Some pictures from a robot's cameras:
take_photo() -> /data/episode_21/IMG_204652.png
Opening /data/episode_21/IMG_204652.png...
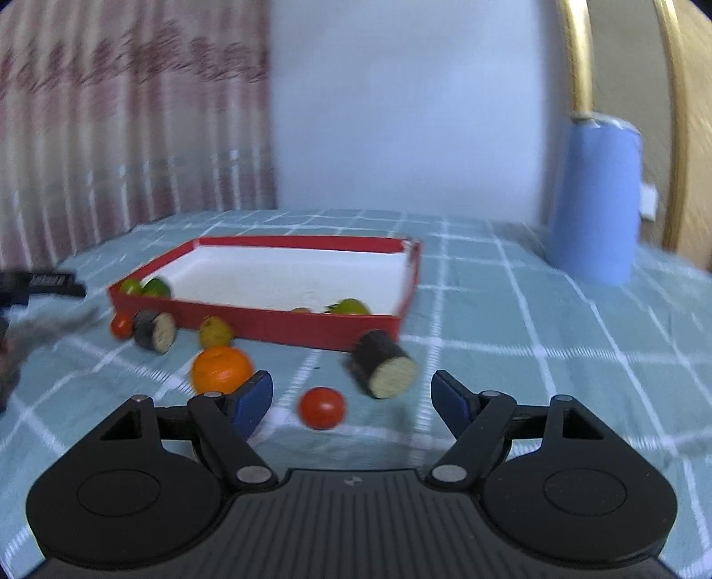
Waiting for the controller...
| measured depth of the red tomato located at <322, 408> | 17.9 cm |
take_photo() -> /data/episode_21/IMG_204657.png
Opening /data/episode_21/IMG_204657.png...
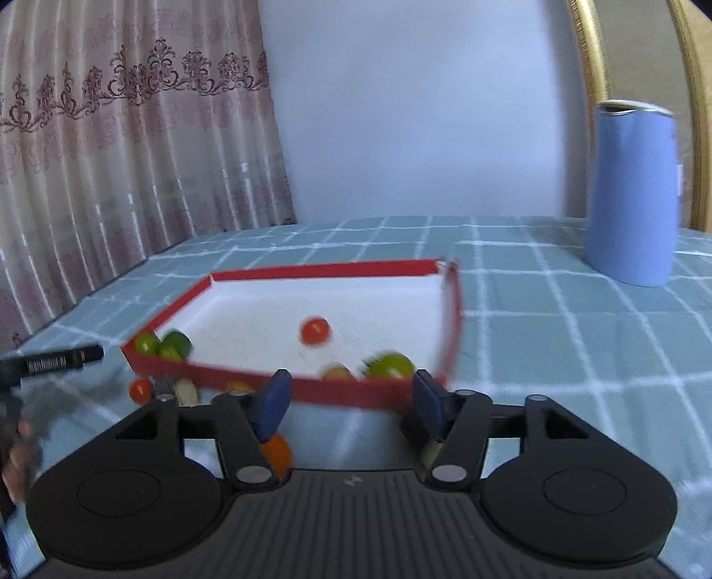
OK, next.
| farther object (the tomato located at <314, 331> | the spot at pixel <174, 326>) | The spot at pixel <174, 326> |
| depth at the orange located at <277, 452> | 16.9 cm |
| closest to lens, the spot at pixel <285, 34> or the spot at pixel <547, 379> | The spot at pixel <547, 379> |
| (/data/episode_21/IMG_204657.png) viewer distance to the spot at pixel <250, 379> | 23.0 cm |
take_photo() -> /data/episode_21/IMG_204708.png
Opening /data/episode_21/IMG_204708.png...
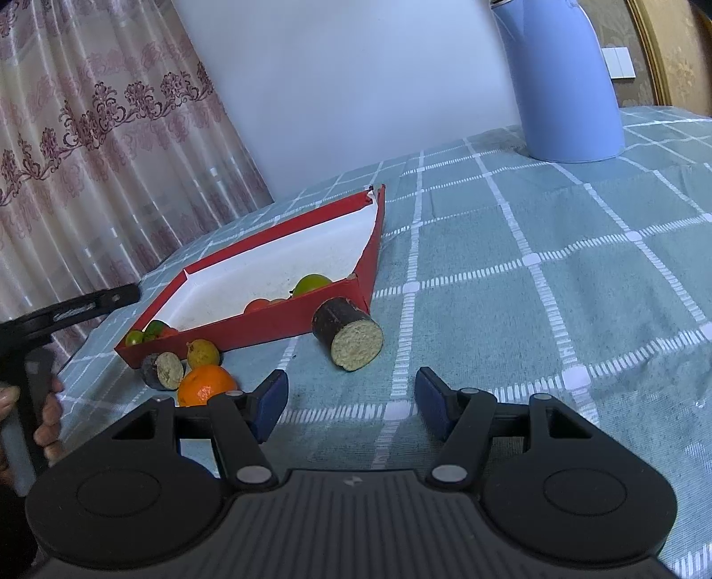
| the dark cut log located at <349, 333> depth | 18.4 cm |
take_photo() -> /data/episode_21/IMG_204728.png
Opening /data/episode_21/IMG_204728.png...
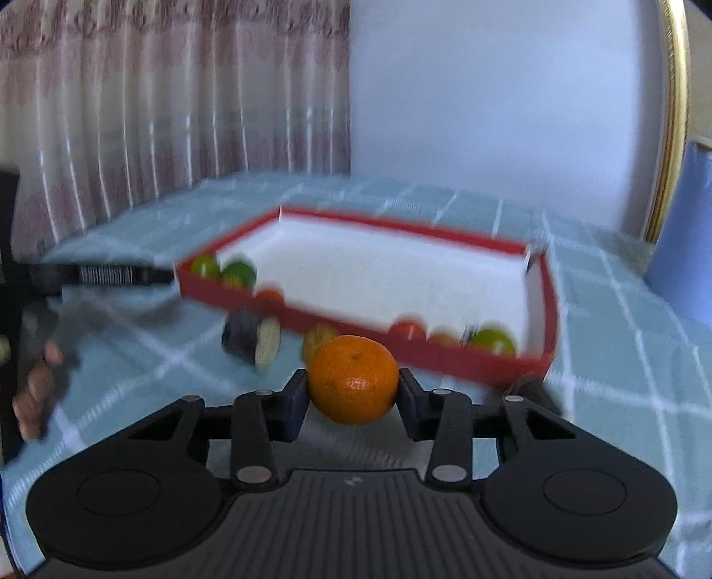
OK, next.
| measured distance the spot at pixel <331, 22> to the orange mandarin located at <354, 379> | 152.6 cm |
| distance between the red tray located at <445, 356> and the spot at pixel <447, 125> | 110.1 cm |
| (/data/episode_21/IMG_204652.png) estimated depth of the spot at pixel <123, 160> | 86.5 cm |
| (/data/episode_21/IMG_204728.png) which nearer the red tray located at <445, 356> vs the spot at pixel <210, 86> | The red tray located at <445, 356> |
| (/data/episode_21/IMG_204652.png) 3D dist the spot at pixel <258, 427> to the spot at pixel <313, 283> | 20.7 cm |
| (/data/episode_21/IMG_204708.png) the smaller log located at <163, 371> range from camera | 25.4 cm |
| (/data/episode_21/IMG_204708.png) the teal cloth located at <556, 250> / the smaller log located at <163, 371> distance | 32.9 cm |
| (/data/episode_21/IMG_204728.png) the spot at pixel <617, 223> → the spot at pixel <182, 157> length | 140.6 cm |
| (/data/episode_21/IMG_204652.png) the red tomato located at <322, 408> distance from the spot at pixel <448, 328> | 14.7 cm |
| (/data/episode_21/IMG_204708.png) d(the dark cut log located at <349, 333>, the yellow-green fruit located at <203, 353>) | 13.8 cm |
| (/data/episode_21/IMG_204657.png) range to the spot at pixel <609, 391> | 18.5 cm |
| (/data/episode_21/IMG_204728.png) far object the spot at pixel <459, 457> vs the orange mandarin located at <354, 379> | The orange mandarin located at <354, 379> |
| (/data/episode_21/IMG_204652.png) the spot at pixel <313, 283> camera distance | 36.9 cm |
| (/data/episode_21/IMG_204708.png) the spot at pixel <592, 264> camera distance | 17.3 cm |
